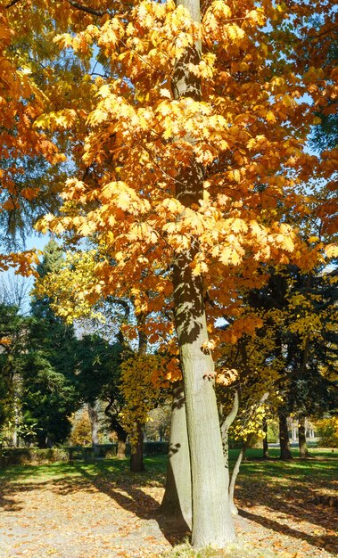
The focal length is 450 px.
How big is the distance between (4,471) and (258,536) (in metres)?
16.9

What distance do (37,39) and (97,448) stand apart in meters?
29.0

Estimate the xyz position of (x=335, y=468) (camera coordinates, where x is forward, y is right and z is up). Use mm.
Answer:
(19250, 7110, -8080)

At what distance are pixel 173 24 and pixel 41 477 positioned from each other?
17376 mm

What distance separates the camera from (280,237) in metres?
4.91

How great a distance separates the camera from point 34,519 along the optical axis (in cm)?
998

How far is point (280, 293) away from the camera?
17.6m

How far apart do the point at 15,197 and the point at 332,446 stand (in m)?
29.0

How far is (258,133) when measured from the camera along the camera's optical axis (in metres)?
6.97

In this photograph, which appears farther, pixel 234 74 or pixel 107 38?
pixel 234 74

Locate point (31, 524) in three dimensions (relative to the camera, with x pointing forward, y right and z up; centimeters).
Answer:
(944, -287, -514)

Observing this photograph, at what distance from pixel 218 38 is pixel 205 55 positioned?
0.40 meters

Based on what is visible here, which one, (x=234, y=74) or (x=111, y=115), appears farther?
(x=234, y=74)

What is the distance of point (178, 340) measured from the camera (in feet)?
19.2

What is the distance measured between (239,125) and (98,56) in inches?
159

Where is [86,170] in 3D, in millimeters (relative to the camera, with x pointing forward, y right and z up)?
(7297, -1326, 1751)

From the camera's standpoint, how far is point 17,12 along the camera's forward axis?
8281 mm

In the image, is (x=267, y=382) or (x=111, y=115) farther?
(x=267, y=382)

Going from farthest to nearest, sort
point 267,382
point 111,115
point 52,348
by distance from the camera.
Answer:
point 52,348 → point 267,382 → point 111,115

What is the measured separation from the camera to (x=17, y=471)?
20.9m

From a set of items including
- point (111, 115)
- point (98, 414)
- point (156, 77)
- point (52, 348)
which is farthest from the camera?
point (98, 414)

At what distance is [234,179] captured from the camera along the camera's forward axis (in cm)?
639

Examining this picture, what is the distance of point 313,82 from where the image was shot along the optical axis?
23.3ft
